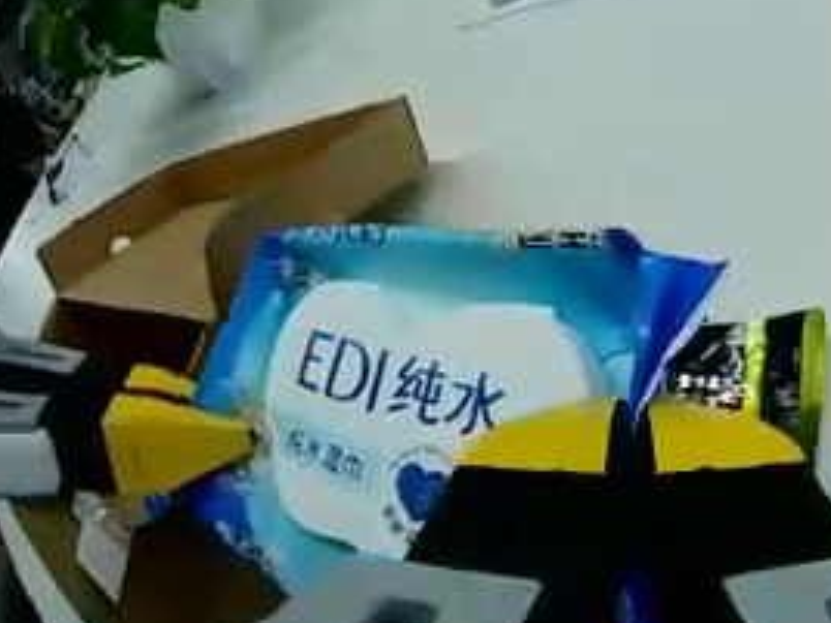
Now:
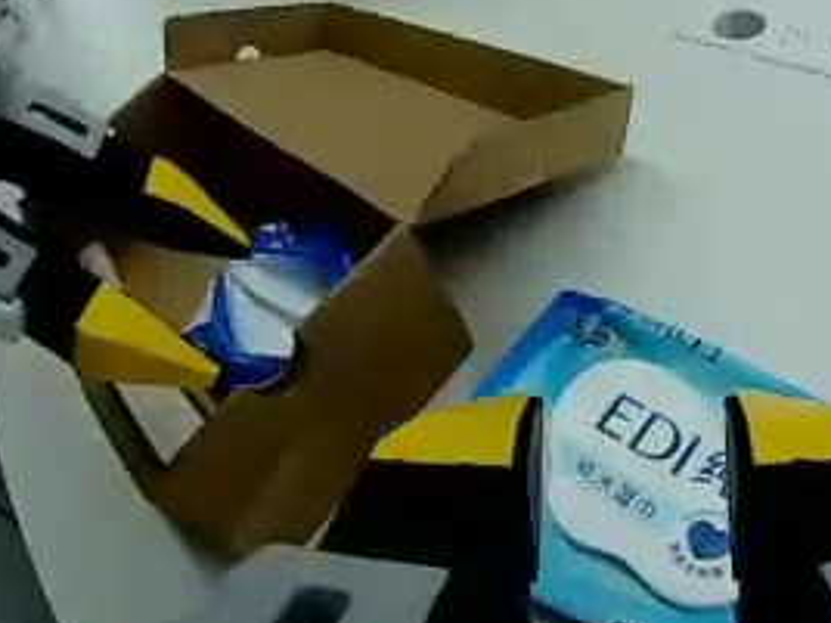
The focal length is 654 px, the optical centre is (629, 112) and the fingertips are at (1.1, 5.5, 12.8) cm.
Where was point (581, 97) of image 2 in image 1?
[345, 133]
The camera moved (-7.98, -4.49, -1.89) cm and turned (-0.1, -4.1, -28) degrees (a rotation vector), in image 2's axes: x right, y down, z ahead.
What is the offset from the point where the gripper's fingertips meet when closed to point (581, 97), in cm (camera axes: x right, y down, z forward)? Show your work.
Match in image 1: (345, 133)
Lens distortion: too large to triangulate
Estimated depth ≈ 37.7 cm
Right of the camera = (x - centre x) * depth / focal length = (581 - 629) * 37.7 / 654 = -2.8 cm
Down from the camera = (y - centre y) * depth / focal length = (97 - 112) * 37.7 / 654 = -0.9 cm
Offset = (right, down, depth) - fingertips = (-2.8, -0.9, 37.7) - (1.1, 5.5, 12.8) = (-3.9, -6.4, 24.9) cm
If I closed now, would that point be between the fingertips? no
